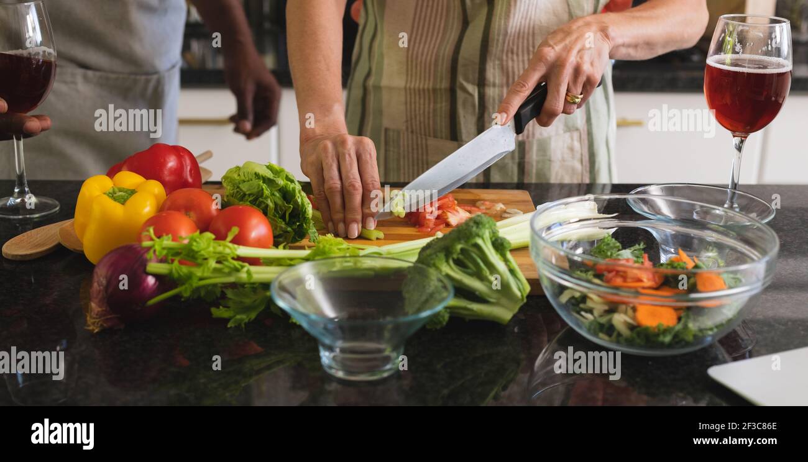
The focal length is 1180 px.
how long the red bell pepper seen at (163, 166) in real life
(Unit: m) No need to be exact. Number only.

0.1

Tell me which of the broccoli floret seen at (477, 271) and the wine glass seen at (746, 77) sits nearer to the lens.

broccoli floret

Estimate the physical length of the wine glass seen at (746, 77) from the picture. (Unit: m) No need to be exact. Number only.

0.2

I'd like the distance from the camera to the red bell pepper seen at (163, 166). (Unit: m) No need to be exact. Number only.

1.3

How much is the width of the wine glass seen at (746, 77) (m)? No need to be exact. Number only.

0.1

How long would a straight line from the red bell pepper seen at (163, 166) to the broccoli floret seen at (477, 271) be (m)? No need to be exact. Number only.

0.4

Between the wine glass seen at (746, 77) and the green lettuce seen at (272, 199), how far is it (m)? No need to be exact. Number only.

0.5

